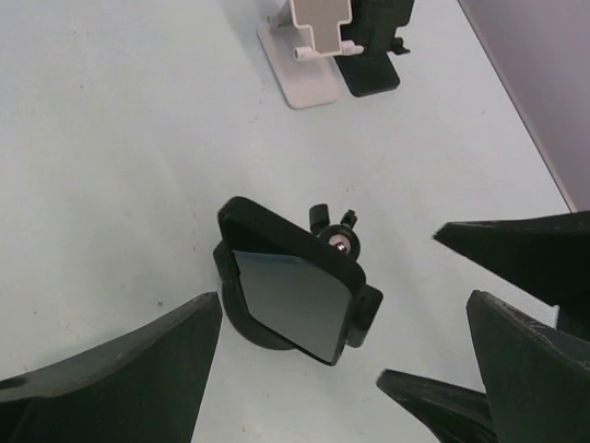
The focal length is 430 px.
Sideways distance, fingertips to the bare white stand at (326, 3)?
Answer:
Left: 1.8 cm.
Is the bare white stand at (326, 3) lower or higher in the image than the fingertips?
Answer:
Higher.
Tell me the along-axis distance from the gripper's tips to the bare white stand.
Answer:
35.9 cm.
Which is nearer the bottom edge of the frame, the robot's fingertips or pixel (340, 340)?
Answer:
Pixel (340, 340).
